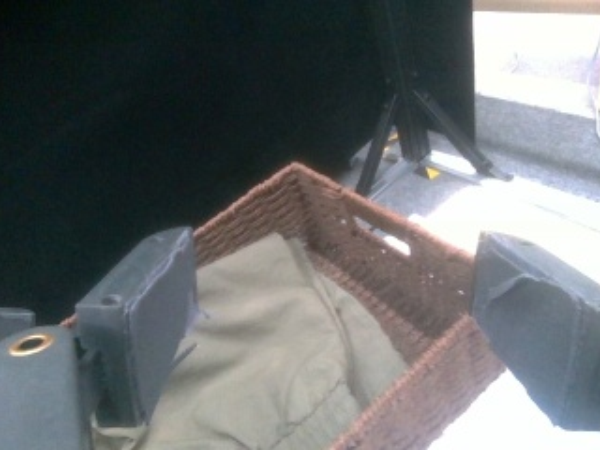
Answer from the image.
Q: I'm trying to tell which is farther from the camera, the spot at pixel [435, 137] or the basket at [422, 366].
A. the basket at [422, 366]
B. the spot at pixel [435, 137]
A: B
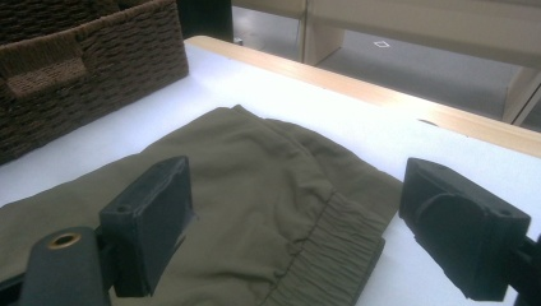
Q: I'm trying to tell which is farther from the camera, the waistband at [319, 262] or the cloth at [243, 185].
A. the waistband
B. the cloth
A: B
